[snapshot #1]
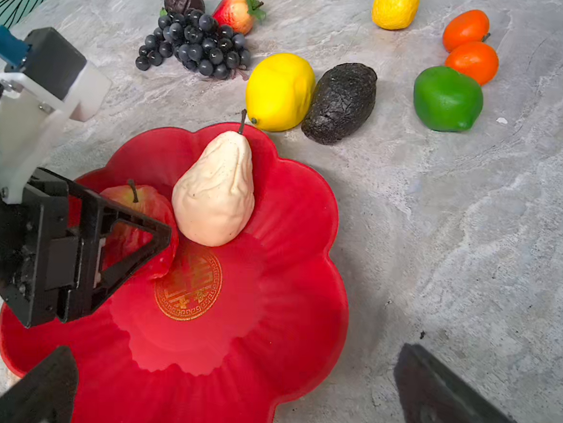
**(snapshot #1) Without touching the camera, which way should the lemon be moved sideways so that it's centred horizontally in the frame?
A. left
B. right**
A

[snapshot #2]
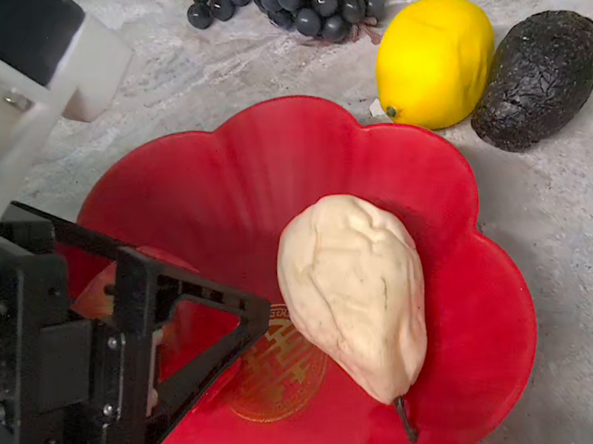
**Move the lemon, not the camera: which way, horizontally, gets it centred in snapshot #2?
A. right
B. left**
B

